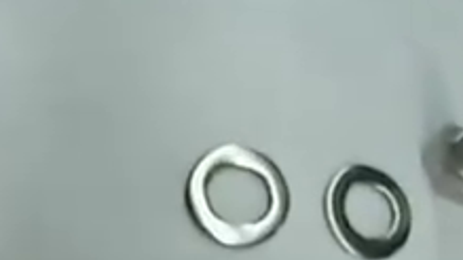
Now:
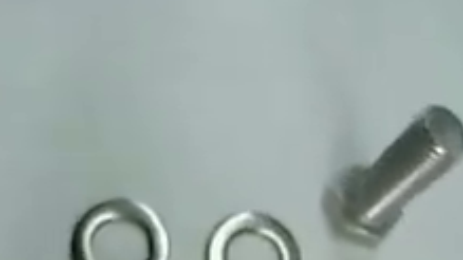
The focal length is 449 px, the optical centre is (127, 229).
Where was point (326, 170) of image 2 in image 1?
[422, 129]
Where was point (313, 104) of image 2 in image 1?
[401, 66]
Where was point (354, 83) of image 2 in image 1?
[431, 50]
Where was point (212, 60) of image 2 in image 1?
[303, 18]
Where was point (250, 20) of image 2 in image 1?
out of view
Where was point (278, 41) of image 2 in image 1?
[359, 5]
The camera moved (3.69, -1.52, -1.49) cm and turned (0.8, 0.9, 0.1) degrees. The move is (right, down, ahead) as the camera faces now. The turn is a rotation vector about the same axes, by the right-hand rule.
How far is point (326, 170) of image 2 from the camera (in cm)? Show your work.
Same point in image 1: (422, 129)
Lens distortion: too large to triangulate
Depth: about 17.2 cm
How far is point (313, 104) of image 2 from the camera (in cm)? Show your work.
Same point in image 1: (401, 66)
Lens distortion: too large to triangulate
Depth: about 18.3 cm
